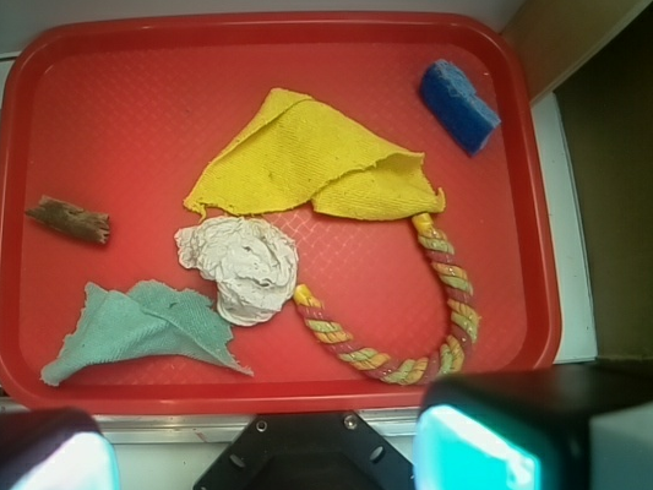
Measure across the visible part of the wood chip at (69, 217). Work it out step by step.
Physical size ≈ 2.2 cm
Opposite edges: (64, 234), (73, 205)
Size in pixels = √((73 - 64)² + (234 - 205)²) = 30 px
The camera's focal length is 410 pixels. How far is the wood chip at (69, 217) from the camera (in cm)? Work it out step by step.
Distance from the camera = focal length · physical size / size in pixels = 410 · 2.2 / 30 = 30.1 cm
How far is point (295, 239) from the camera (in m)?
0.291
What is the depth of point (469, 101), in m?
0.275
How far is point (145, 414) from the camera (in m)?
0.271
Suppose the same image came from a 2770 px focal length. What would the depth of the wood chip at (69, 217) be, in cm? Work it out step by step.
Distance from the camera = focal length · physical size / size in pixels = 2770 · 2.2 / 30 = 203.1 cm
